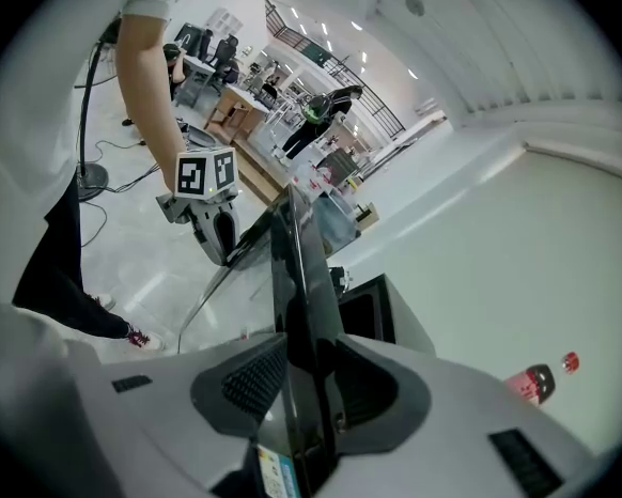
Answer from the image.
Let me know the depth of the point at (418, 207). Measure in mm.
1186 mm.

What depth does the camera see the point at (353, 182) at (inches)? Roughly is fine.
Close to 133 in.

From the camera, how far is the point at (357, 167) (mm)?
2550 mm from the camera.

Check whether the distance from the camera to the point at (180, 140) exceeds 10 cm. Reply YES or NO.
YES

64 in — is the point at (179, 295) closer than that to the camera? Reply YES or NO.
YES

